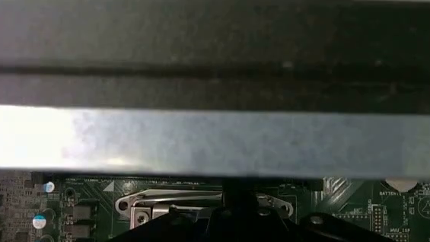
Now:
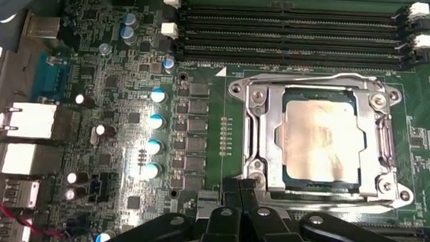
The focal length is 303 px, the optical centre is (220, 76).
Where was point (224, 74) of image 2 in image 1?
[111, 189]
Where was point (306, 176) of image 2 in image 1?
out of view
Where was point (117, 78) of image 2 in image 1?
[3, 196]
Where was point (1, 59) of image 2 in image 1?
out of view
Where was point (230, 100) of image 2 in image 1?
[118, 217]
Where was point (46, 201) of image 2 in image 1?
out of view
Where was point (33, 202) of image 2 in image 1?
out of view
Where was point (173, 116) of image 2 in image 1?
[61, 235]
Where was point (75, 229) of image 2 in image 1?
out of view
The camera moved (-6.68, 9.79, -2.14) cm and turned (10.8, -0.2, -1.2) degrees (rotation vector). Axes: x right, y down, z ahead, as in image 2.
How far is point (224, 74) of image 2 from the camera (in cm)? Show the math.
In image 1: (111, 189)
Lens distortion: small
With the camera's turn undone = (111, 189) rotated by (-10.8, 0.2, 1.2) degrees = (99, 257)
Parallax in y = 257 − 74 = 183 px
Pixels from centre = 257 − 76 = 181 px
Depth = (focal length × move down − pixels from centre × move ahead) ÷ parallax = (303 × 9.79 − 181 × (-2.14)) ÷ 183 = (2966.37 − (-387.34)) ÷ 183 = 3353.71 ÷ 183 = 18.3 cm
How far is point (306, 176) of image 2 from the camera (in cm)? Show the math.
In image 1: out of view, so can't triangulate
Depth by eye ≈ 16.0 cm
